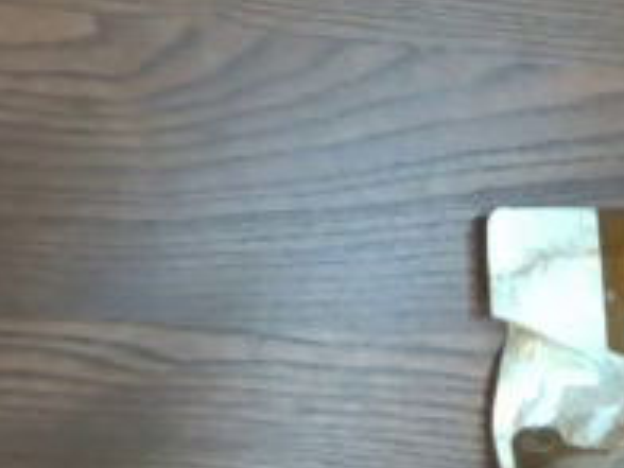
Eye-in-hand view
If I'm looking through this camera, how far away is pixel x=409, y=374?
About 0.426 m.
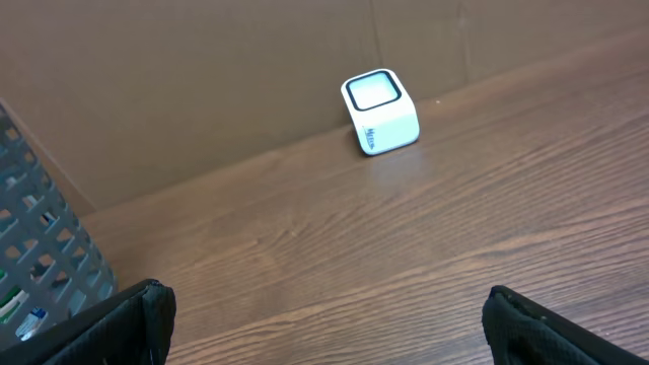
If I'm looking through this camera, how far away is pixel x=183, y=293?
About 0.370 m.
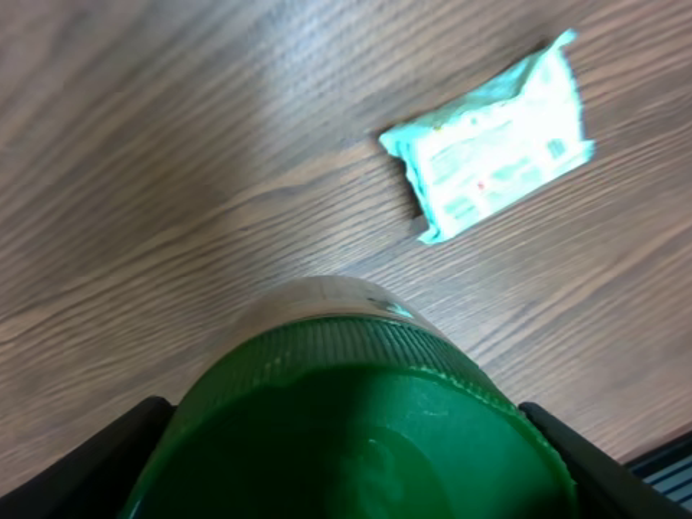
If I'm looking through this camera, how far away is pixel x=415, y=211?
About 0.301 m.
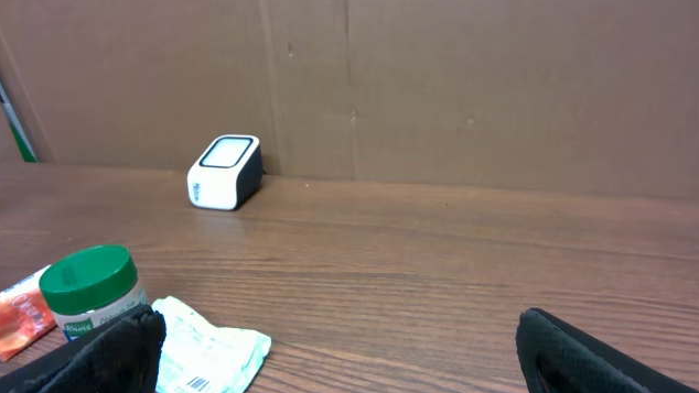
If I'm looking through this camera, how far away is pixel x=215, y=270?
About 0.428 m.
